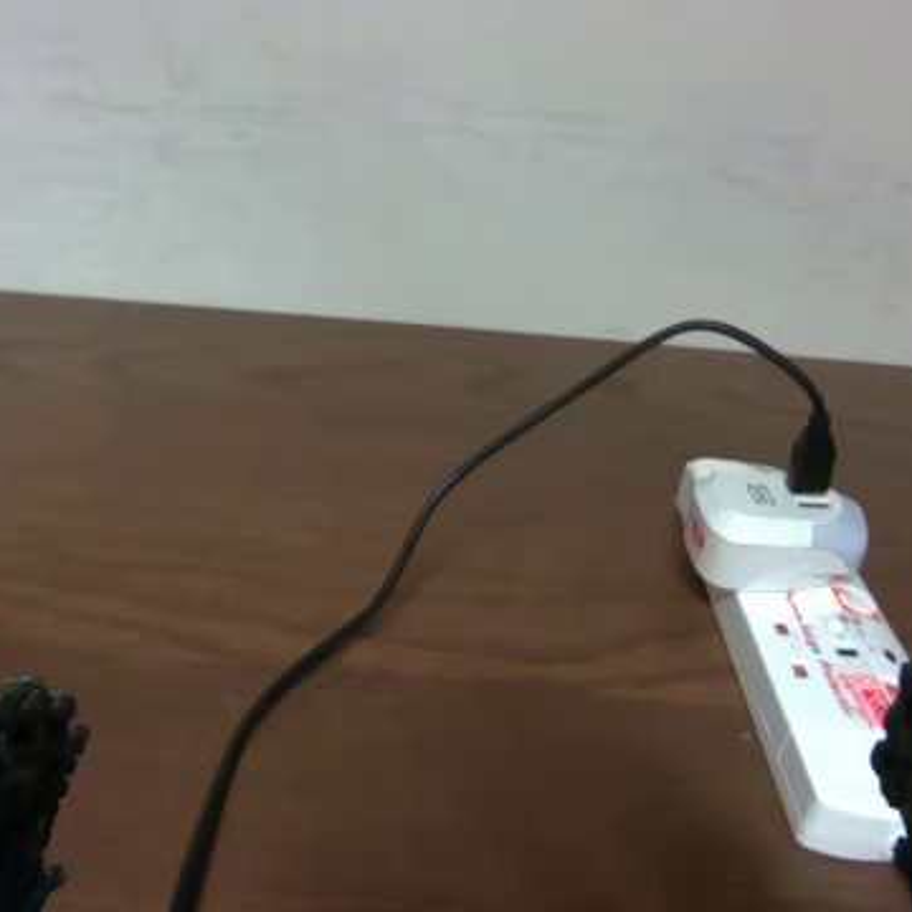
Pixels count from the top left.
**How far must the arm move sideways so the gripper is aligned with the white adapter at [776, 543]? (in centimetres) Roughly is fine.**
13 right

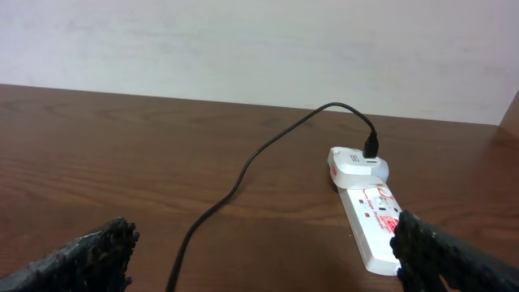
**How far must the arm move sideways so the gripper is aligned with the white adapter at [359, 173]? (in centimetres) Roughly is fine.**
13 right

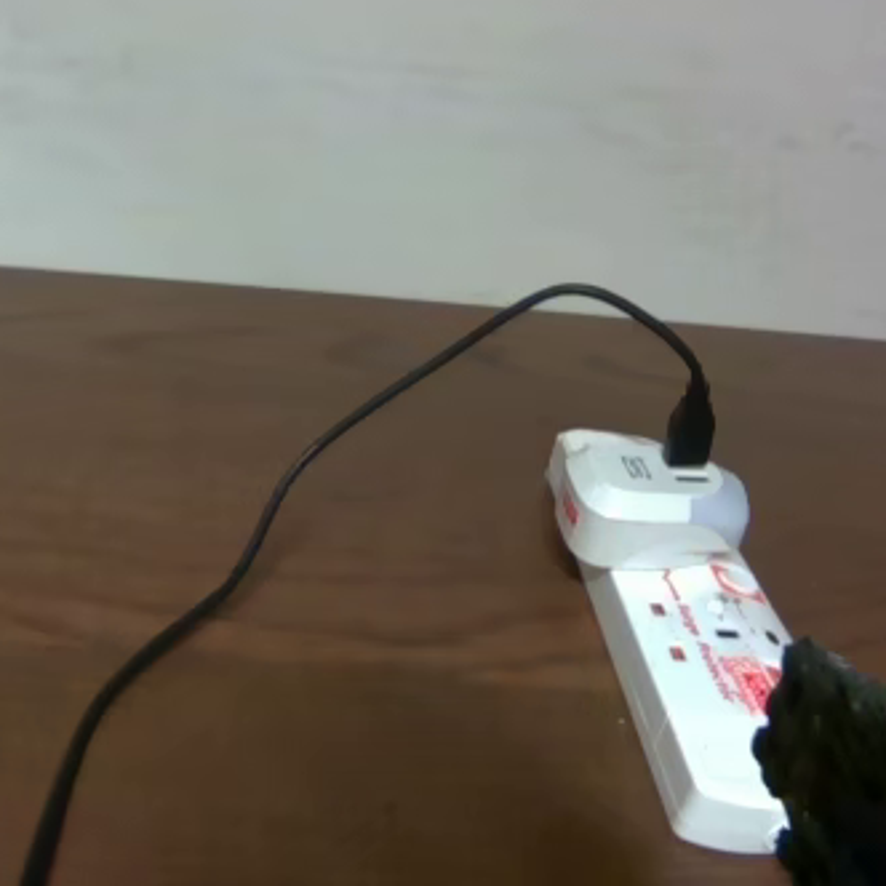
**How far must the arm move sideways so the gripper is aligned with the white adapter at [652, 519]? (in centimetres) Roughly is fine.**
13 right

